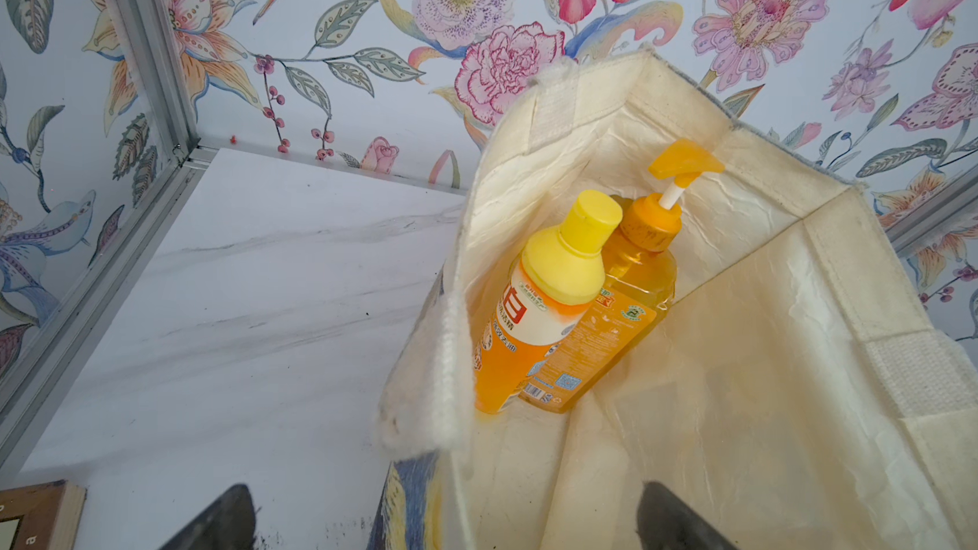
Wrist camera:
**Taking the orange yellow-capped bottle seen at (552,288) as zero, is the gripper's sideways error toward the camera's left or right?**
left

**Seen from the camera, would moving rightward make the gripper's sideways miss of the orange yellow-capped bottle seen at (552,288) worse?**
no

